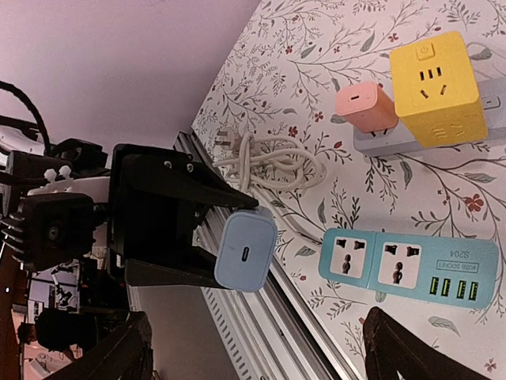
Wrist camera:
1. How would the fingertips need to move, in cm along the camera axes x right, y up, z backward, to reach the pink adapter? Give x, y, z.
[8.6, 12.1, -10.4]
